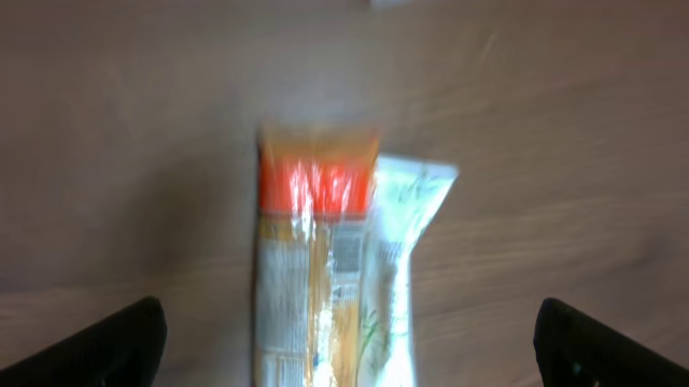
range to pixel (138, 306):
0.09 metres
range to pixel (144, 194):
0.26 metres
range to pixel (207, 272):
0.27 metres
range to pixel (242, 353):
0.28 metres
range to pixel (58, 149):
0.24 metres
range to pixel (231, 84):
0.27 metres
